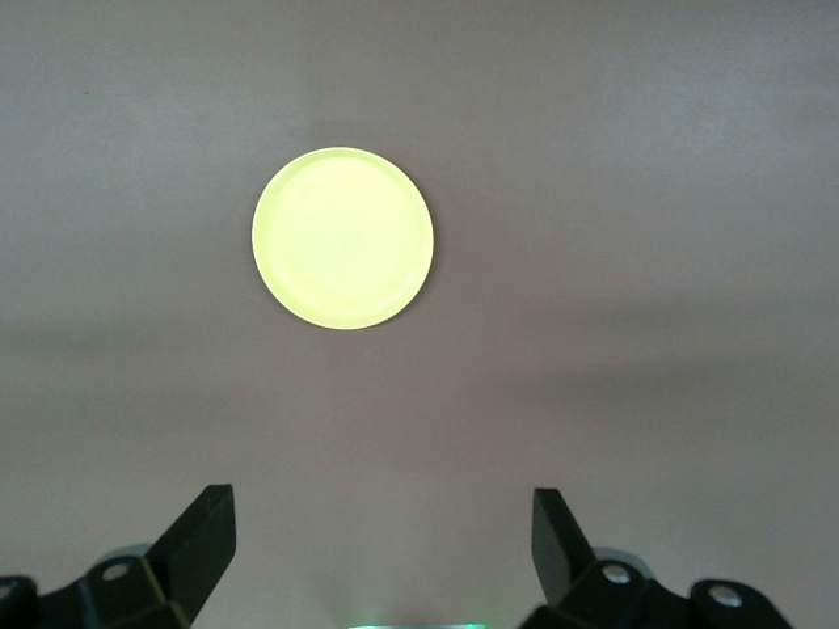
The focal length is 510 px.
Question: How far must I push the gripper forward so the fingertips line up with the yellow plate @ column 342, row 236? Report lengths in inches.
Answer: 15.0

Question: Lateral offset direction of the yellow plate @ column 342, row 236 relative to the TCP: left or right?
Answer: left

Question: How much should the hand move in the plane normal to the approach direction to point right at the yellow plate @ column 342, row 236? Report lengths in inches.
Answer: left by 2.7 and up by 3.9

